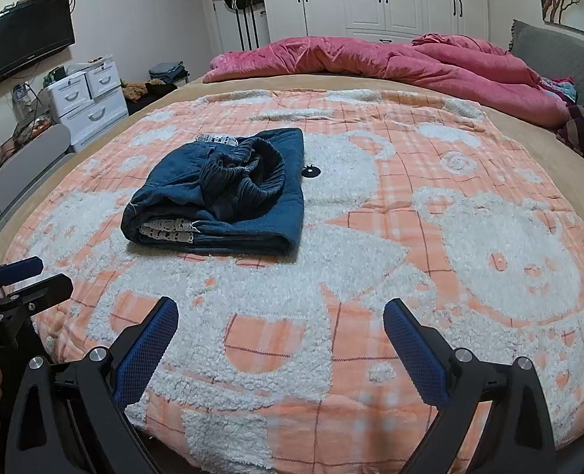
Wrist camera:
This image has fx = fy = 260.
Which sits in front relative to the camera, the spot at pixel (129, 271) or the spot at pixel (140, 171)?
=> the spot at pixel (129, 271)
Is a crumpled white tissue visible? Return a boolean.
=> false
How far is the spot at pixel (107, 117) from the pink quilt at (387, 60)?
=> 161.6 centimeters
